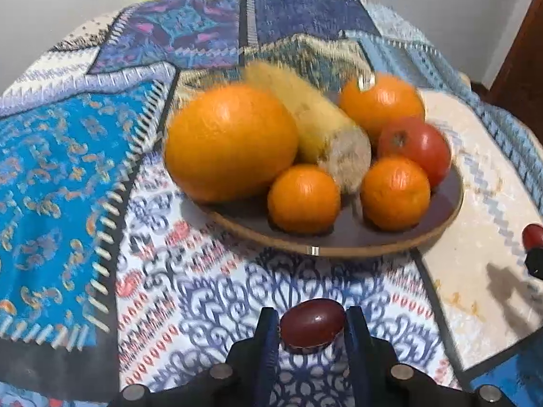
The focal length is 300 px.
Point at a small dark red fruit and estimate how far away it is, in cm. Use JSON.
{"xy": [312, 328], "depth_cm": 12.2}
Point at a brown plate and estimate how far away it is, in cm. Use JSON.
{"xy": [408, 241], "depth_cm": 13.5}
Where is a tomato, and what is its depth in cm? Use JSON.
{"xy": [416, 150], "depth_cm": 15.4}
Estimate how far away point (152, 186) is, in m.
0.162
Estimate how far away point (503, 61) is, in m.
1.445
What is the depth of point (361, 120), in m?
0.189
